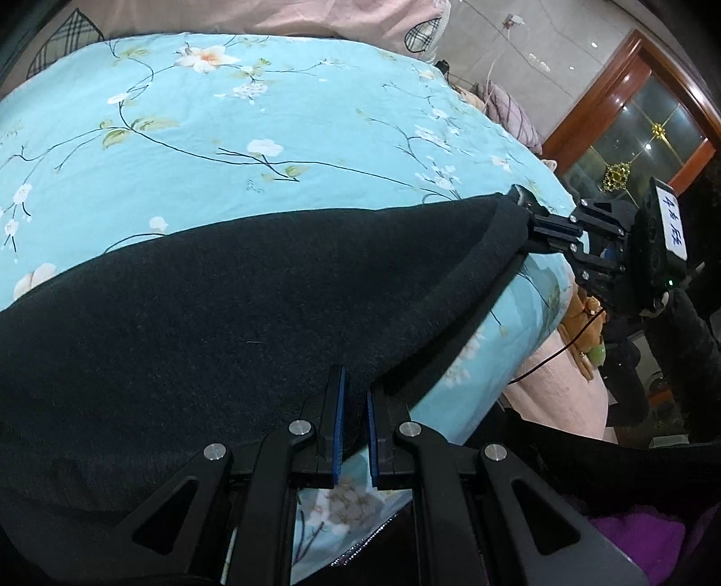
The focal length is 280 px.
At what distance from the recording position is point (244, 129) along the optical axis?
22.0 cm

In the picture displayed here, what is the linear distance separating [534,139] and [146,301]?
1860 mm

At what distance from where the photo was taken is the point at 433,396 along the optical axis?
0.16 metres

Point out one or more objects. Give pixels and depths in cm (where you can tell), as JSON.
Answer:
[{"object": "wooden door", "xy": [631, 126]}, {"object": "light blue floral sheet", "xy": [271, 117], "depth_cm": 24.1}]

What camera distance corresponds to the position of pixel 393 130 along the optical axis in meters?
0.30

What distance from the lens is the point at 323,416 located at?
0.08 metres

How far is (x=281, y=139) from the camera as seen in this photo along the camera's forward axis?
0.23 meters

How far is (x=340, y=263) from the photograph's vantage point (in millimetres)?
145

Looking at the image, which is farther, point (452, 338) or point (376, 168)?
point (376, 168)

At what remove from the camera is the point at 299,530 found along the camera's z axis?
104 mm

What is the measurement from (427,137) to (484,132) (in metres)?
0.24

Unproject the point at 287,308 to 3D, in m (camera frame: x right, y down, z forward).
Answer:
(-0.031, 0.003, 0.128)

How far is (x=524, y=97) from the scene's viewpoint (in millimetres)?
1135

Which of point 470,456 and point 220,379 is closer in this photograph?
point 470,456

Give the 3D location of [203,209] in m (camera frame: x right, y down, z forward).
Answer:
(-0.106, -0.065, 0.166)

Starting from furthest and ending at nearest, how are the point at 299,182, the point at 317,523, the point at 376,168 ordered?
1. the point at 376,168
2. the point at 299,182
3. the point at 317,523

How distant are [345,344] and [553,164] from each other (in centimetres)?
171.4

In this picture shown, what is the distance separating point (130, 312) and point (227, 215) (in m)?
0.10
